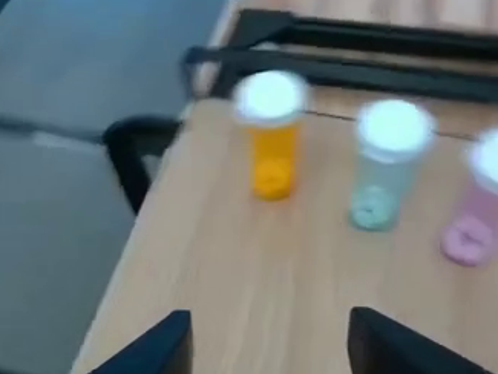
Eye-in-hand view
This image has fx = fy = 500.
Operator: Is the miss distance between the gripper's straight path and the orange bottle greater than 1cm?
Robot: Yes.
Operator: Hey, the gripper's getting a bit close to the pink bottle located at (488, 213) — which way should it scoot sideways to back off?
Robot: Left.
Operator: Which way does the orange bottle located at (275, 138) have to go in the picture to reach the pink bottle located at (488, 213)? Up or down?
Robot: Down.
